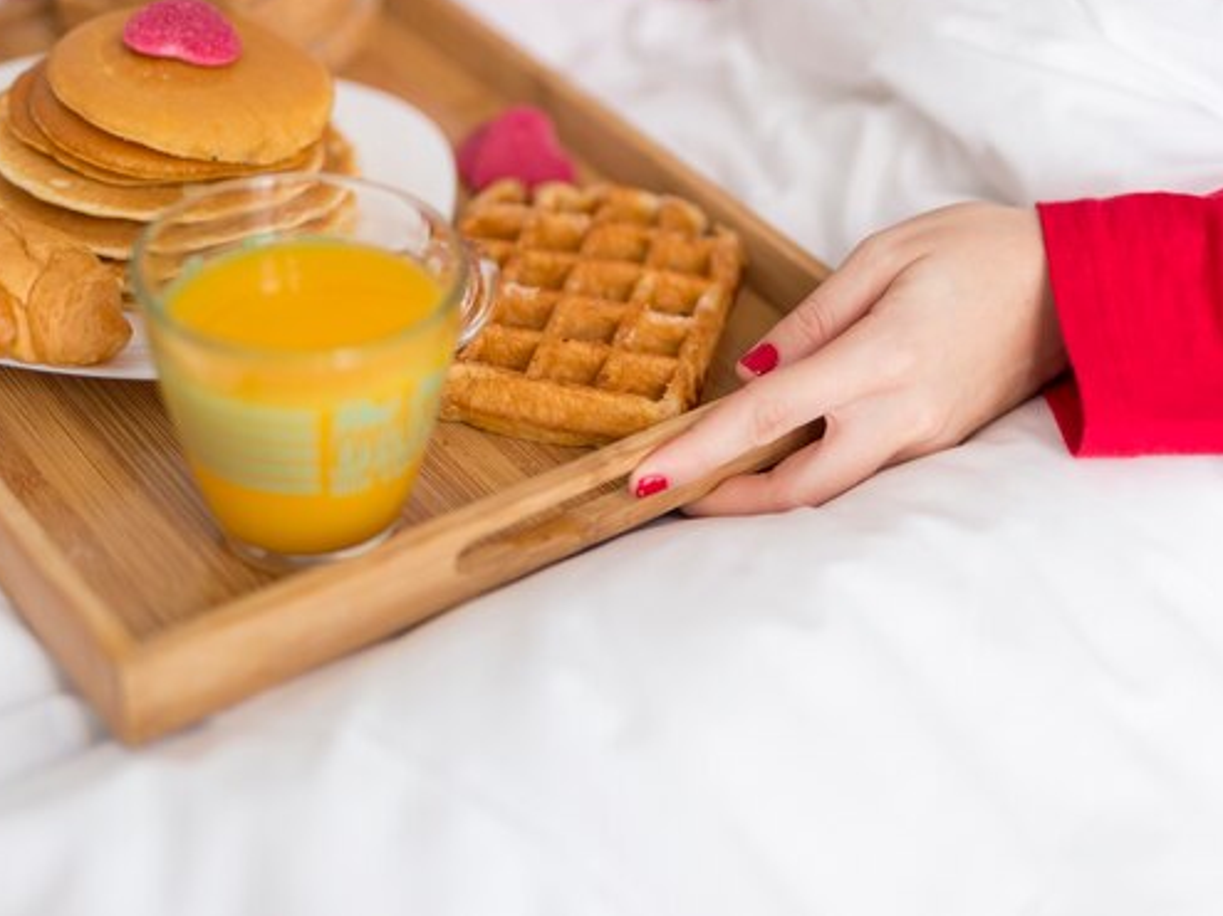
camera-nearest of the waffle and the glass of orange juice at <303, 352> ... glass of orange juice
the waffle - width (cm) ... 9.1
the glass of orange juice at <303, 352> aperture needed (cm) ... 7.1
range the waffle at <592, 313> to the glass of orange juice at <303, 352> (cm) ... 16.3
